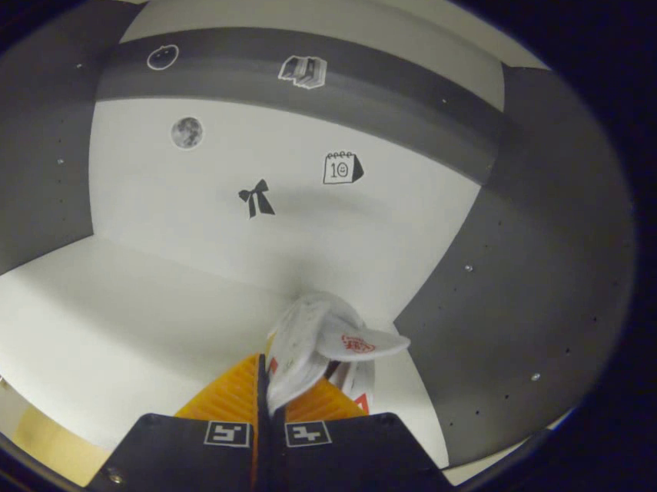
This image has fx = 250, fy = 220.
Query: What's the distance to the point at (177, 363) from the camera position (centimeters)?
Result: ~14.8 centimeters.
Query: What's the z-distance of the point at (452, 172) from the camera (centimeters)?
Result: ~24.0 centimeters.
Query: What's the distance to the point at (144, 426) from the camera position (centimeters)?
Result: ~4.2 centimeters.
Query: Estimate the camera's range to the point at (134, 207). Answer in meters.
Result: ~0.244 meters.
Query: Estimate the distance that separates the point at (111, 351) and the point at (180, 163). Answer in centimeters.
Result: ~23.1 centimeters.
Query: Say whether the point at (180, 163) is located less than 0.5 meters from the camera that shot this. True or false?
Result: True.
